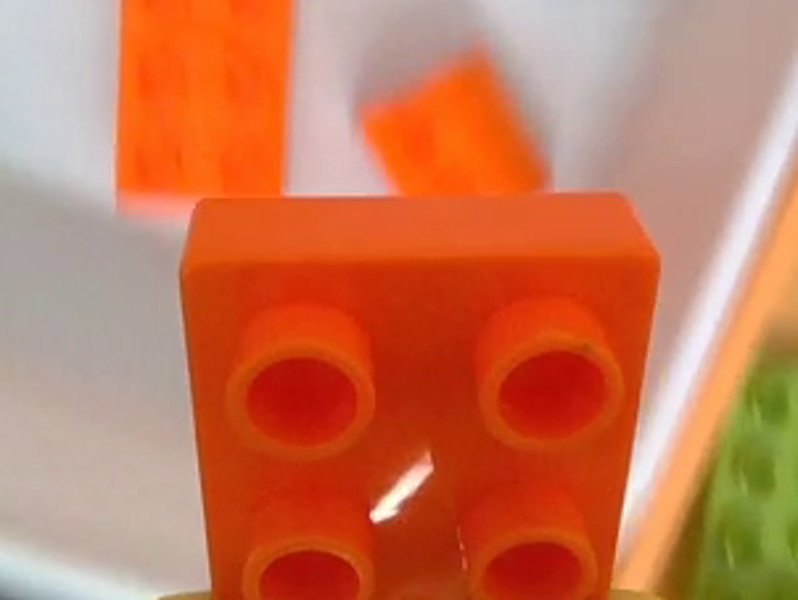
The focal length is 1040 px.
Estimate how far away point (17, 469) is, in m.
0.182
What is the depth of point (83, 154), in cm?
21.5
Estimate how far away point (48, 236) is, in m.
0.217
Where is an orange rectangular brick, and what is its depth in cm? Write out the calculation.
Location: (416, 366)
Edge pixels: (209, 541), (616, 533)
Span in pixels = sqrt((616 - 209)^2 + (541 - 533)^2) = 407 px
Actual span: about 3.1 cm
Distance = focal length * actual span / span in pixels = 1040 * 3.1 / 407 = 7.9 cm
